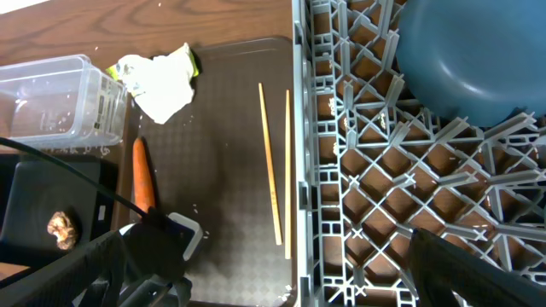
Q1. Quick one: depth of the spot at 210,60?
A: 46.5 cm
B: 28.1 cm
C: 16.9 cm
A1. A

Q2. Quick one: depth of the spot at 367,133?
A: 36.6 cm
B: 79.7 cm
C: 173.3 cm
D: 376.9 cm
A2. A

Q3. Quick one: depth of the spot at 181,115?
A: 28.9 cm
B: 46.0 cm
C: 73.4 cm
A3. B

Q4. Quick one: depth of the spot at 295,287?
A: 19.3 cm
B: 36.3 cm
A4. B

Q5. Quick one: depth of the spot at 278,199?
A: 38.8 cm
B: 25.3 cm
A5. A

